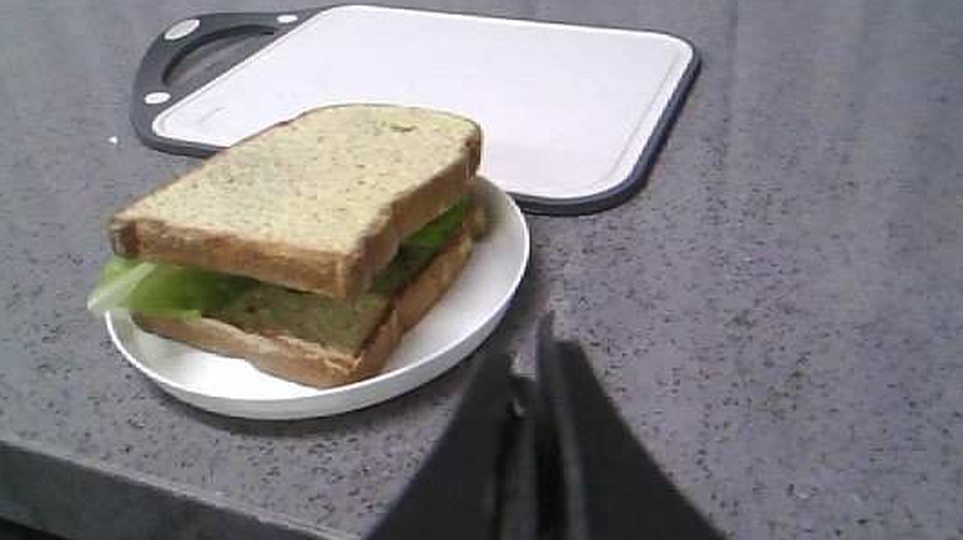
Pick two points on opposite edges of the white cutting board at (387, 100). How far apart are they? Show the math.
Actual span ≈ 30.9 cm
Edges: (207, 83), (666, 127)
Apparent span = √((666 - 207)² + (127 - 83)²) = 461 px
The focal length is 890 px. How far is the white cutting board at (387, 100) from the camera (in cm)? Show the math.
Depth = focal length · actual span / apparent span = 890 · 30.9 / 461 = 59.7 cm
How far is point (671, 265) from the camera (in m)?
0.416
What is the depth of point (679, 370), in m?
0.355
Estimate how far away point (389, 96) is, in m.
0.575
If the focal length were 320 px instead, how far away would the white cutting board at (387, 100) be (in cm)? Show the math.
Depth = focal length · actual span / apparent span = 320 · 30.9 / 461 = 21.4 cm
